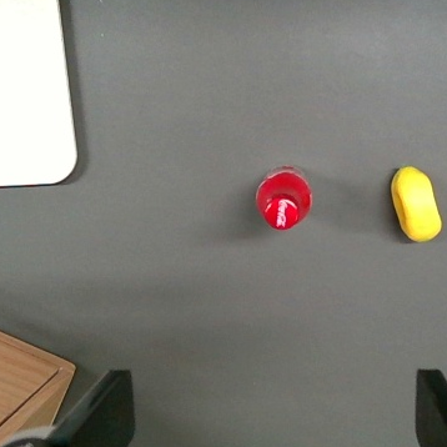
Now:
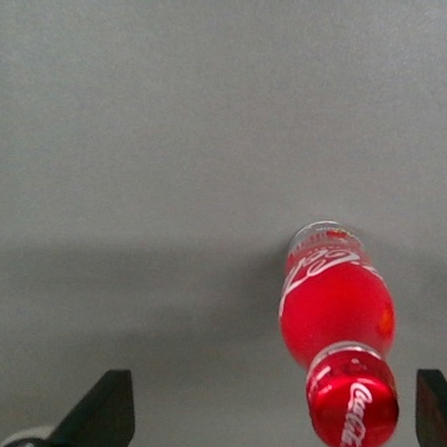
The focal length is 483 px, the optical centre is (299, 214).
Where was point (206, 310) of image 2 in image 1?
[218, 220]
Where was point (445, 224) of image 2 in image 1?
[352, 162]
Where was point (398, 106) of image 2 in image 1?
[321, 96]
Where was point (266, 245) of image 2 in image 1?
[250, 180]
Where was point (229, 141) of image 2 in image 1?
[226, 121]
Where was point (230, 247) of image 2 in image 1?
[230, 182]
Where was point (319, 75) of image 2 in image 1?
[274, 81]
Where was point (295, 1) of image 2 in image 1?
[258, 40]
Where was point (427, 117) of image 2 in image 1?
[337, 102]
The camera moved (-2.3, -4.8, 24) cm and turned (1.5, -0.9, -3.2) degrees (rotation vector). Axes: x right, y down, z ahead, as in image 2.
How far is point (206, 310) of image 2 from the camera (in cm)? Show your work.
In image 1: (218, 220)
Lens distortion: small
Corrected for the turn = (218, 220) rotated by (-1.5, 0.9, 3.2) degrees = (225, 228)
Disparity in y = 228 − 310 = -82 px
Pixels from centre = 228 − 214 = 14 px
Depth = (focal length × move down − pixels from centre × move ahead) / disparity = (483 × (-4.8) − 14 × 24) / (-82) = (-2318.4 − 336) / (-82) = -2654.4 / (-82) = 32.4 cm
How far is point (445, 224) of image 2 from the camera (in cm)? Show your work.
In image 1: (352, 162)
Lens distortion: small
Corrected for the turn = (352, 162) rotated by (-1.5, 0.9, 3.2) degrees = (362, 178)
Disparity in x = 362 − 445 = -83 px
Pixels from centre = 362 − 299 = 63 px
Depth = (focal length × move right − pixels from centre × move ahead) / disparity = (483 × (-2.3) − 63 × 24) / (-83) = (-1110.9 − 1512) / (-83) = -2622.9 / (-83) = 31.6 cm
